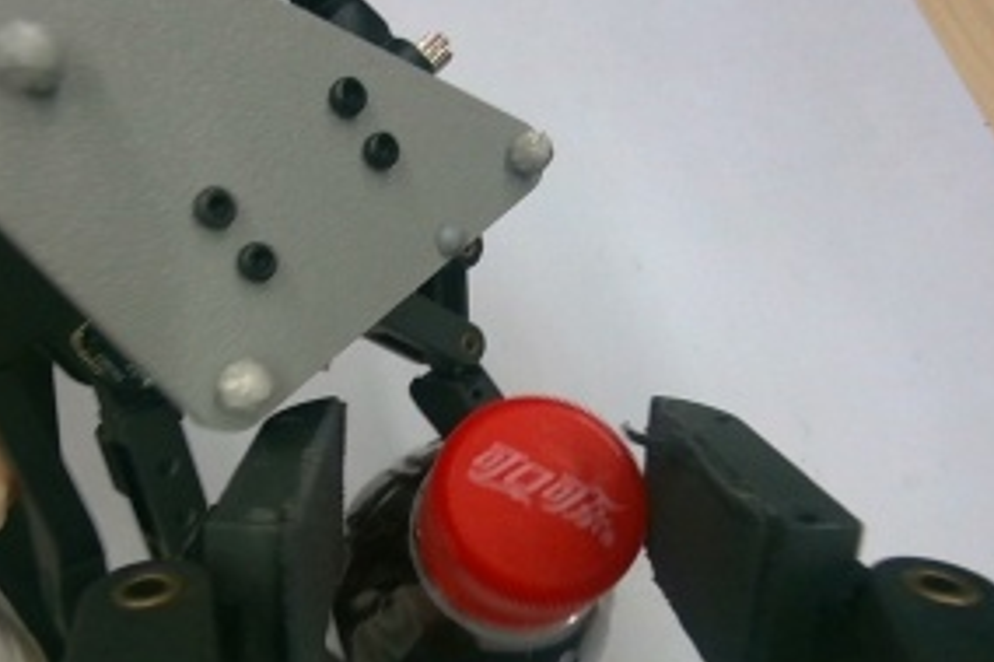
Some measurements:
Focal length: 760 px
Input: Is the red cap @ (533,509) too wide for the robot's fingers, which open to 50 millimeters? Write 1 for yes and 0 for no.
Output: 0
Input: how far and which way, in camera directions (left/right, up/down, forward/back), is the cola bottle @ (491,527) from the red cap @ (533,509)?
Output: 5 millimeters to the left / 2 millimeters down / 1 millimeter back
